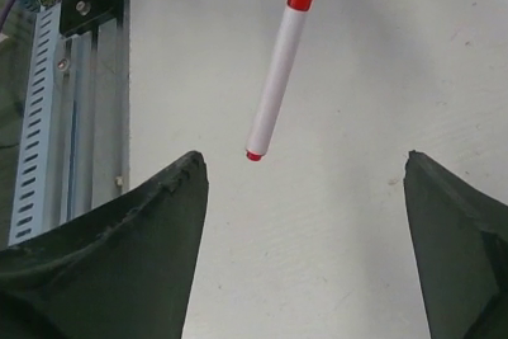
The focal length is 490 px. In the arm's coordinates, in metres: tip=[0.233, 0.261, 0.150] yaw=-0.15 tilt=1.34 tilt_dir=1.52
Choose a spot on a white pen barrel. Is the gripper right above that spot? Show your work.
White pen barrel: pixel (288, 42)
Going straight down, the gripper lands at: (414, 236)
Error right in the picture: about -0.013 m
Error up in the picture: about 0.053 m
Picture right, in the arm's axes = (cos(yaw), sin(yaw)) = (cos(-0.15), sin(-0.15)) = (0.989, -0.149)
Picture up, in the arm's axes = (-sin(yaw), cos(yaw)) = (0.149, 0.989)
Move = error right * picture right + error up * picture up = -0.013 * (0.989, -0.149) + 0.053 * (0.149, 0.989) = (-0.005, 0.054) m
Goal = tip + move = (0.233, 0.261) + (-0.005, 0.054) = (0.228, 0.315) m
Distance to move = sqrt((-0.005)^2 + 0.054^2) = 0.054 m
Lined up (within 0.02 m)? 0.054 >= 0.02, so no
